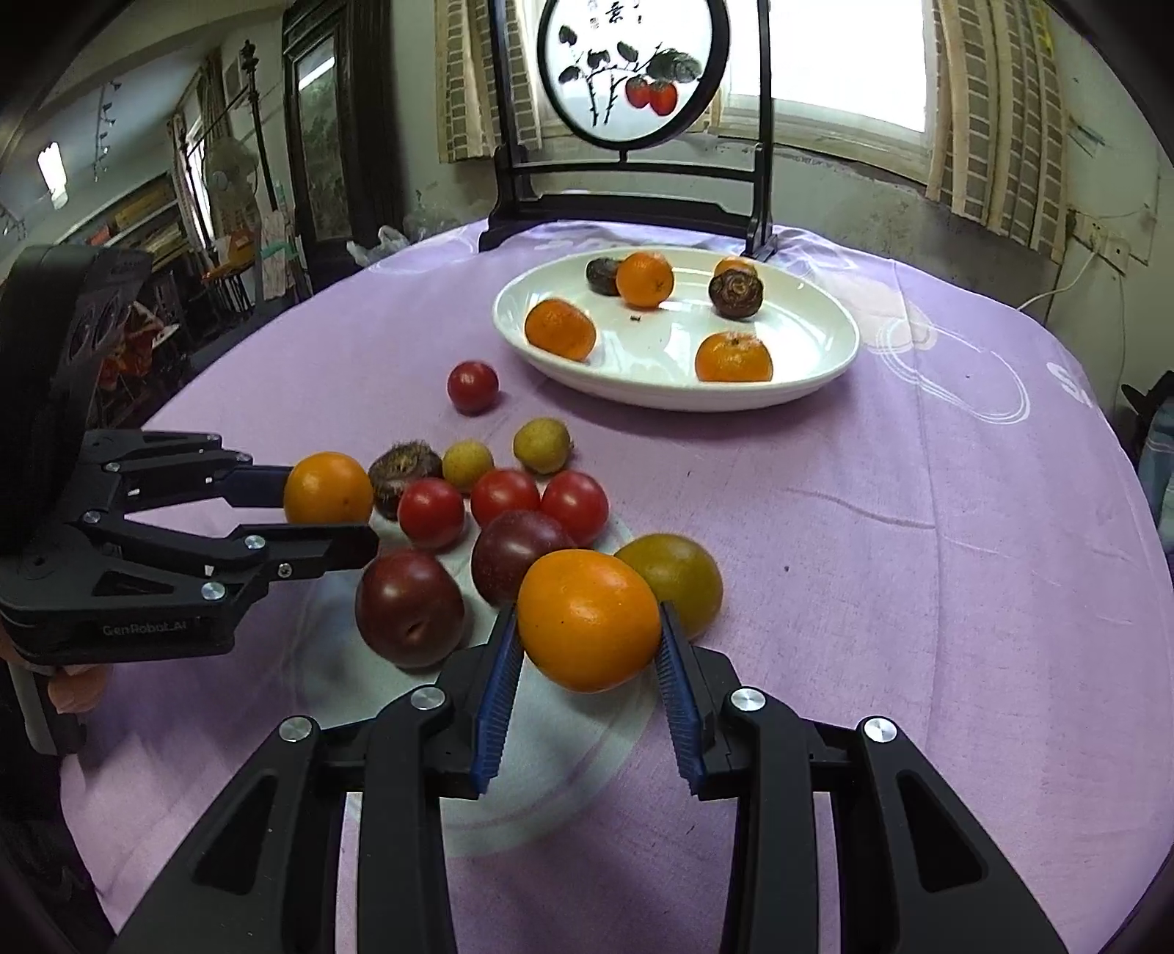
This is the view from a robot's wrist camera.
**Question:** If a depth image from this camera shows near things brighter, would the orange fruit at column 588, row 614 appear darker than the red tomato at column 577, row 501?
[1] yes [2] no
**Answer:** [2]

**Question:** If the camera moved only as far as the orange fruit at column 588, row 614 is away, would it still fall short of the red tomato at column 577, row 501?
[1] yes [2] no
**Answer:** [1]

